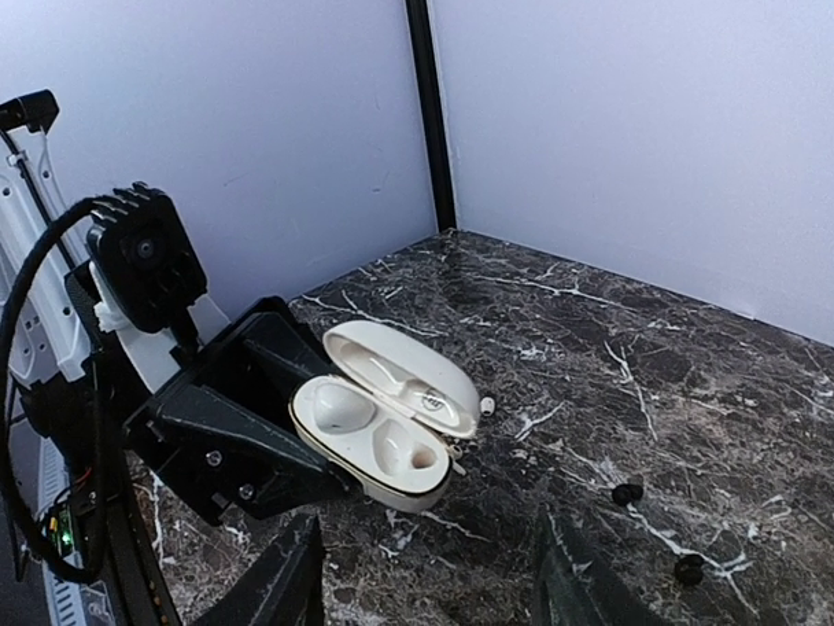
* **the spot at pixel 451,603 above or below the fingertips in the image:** below
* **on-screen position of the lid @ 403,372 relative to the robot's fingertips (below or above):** above
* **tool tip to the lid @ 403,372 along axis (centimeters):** 5.1
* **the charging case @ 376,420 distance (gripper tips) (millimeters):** 47
